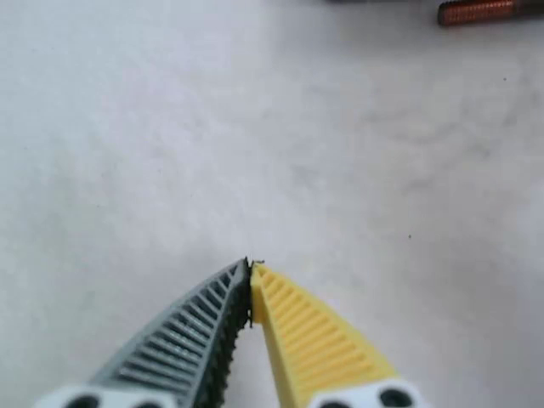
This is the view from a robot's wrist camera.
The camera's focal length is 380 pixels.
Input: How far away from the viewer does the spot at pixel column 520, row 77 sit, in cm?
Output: around 20 cm
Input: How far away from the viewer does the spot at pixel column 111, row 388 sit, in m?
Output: around 0.08 m
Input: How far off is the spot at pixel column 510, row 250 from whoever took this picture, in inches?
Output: around 7 in
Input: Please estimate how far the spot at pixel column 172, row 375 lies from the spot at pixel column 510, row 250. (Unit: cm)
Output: around 16 cm
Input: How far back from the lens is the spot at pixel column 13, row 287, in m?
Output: around 0.24 m
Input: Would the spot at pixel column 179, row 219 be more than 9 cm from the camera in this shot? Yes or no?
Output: yes
